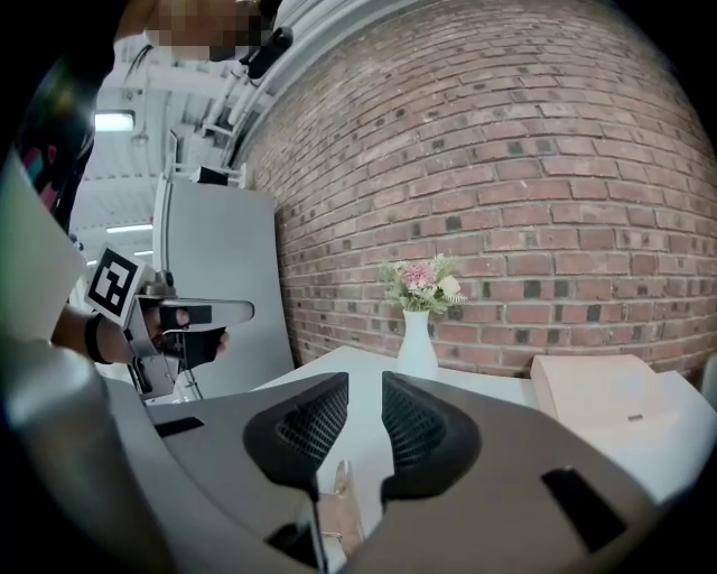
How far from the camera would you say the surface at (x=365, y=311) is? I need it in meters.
Approx. 0.617 meters
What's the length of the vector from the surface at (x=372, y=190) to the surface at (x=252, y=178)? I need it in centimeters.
Approx. 130.4 centimeters
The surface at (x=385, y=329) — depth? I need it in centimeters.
Approx. 57.6 centimeters
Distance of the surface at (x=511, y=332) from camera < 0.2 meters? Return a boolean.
False
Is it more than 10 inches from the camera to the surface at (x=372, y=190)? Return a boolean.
True
